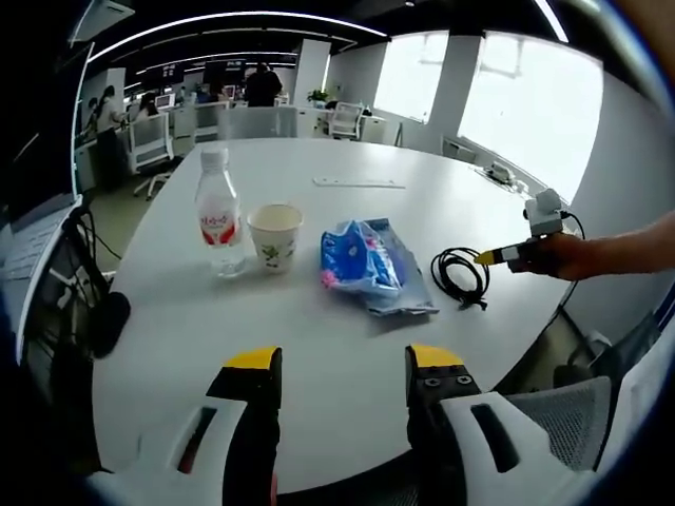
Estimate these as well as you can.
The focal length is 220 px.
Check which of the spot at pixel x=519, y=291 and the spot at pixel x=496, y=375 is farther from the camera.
the spot at pixel x=519, y=291
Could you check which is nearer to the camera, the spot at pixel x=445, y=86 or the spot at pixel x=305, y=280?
the spot at pixel x=305, y=280
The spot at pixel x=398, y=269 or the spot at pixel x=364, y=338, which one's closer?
the spot at pixel x=364, y=338
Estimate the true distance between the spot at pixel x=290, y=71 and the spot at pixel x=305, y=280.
about 644.8 cm
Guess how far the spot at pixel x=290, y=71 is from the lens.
about 436.1 cm
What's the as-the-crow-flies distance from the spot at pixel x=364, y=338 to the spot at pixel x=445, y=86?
about 363.9 cm
